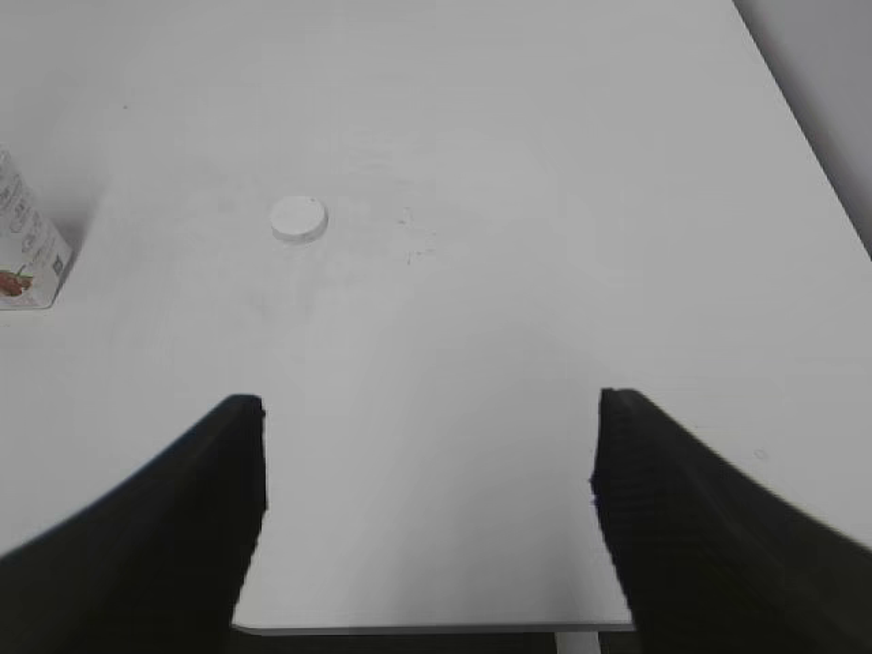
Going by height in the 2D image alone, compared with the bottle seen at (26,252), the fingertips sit lower.
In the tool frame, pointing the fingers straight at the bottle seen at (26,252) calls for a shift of 9 inches left and 3 inches down.
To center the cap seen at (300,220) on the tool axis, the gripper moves 3 inches left and 3 inches down.
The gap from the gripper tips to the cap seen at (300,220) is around 15 inches.
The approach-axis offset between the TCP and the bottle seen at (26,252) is 11 inches.
